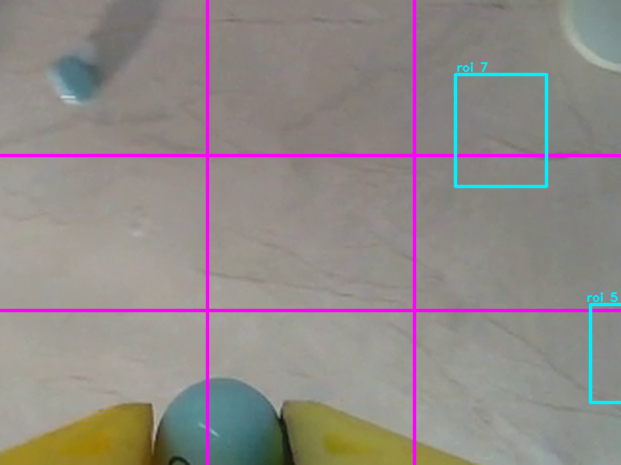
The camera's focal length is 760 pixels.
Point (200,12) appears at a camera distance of 290 millimeters.
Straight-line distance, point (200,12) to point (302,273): 110 millimeters.
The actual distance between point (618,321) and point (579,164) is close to 52 millimeters.
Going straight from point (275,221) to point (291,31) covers 72 millimeters.
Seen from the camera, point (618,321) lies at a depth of 261 millimeters.
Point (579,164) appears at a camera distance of 259 millimeters.
